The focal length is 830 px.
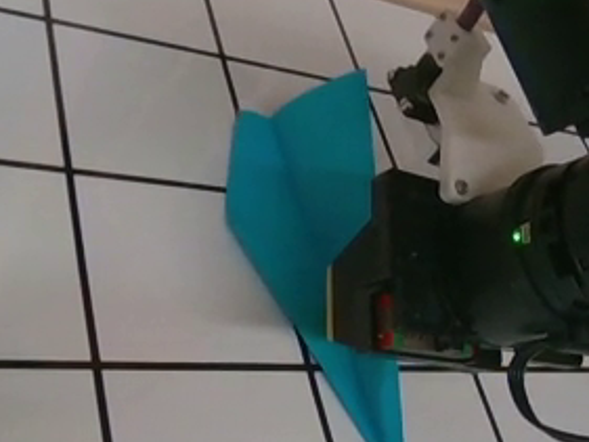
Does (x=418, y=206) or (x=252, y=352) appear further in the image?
(x=252, y=352)

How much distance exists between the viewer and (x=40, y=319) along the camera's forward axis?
32.4 centimetres

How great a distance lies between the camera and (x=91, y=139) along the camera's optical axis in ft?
1.302

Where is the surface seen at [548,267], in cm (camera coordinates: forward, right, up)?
(26.9, 8.1, -1.5)

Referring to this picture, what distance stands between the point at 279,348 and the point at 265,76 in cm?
18.5

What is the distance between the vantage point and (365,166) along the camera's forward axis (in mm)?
417

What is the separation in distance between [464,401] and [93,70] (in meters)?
0.250

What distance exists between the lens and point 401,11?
620 millimetres

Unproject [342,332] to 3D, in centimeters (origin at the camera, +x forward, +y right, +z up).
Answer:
(34.4, 2.0, -4.6)

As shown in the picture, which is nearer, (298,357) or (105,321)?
(105,321)

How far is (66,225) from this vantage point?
1.176 feet

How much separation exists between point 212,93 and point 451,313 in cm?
21.2

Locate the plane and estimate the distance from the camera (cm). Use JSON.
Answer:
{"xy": [304, 202], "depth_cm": 43.2}

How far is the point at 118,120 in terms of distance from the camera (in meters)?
0.413

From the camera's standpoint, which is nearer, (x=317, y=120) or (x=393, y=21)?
(x=317, y=120)

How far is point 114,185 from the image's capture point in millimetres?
386

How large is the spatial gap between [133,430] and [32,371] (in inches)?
1.74

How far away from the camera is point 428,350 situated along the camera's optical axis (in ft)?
1.003
